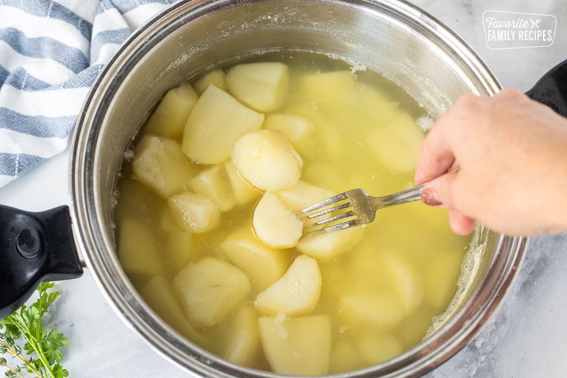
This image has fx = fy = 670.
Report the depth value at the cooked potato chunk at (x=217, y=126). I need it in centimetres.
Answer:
46.5 centimetres
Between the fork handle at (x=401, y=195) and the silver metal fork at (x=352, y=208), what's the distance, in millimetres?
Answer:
49 millimetres
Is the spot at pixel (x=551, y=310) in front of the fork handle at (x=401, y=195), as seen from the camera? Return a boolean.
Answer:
false
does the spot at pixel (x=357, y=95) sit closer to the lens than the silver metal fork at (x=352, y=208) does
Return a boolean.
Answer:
false
